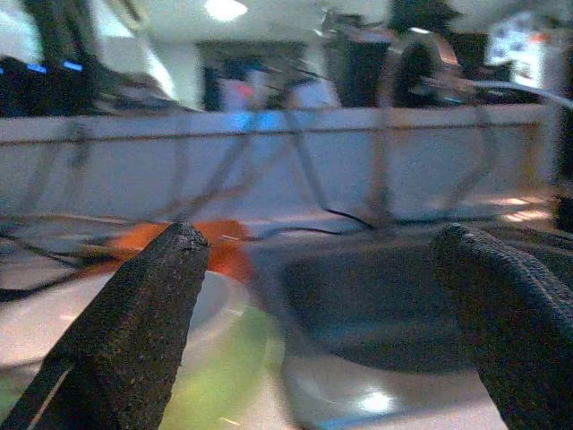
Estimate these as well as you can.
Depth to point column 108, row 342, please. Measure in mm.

Close to 58 mm.

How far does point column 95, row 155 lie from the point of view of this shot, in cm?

That's 60 cm.

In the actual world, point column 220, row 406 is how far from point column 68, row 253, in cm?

Close to 48 cm.

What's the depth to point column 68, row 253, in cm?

It's about 60 cm away.

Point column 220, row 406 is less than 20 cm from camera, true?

No

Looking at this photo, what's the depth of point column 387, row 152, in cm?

About 66 cm.

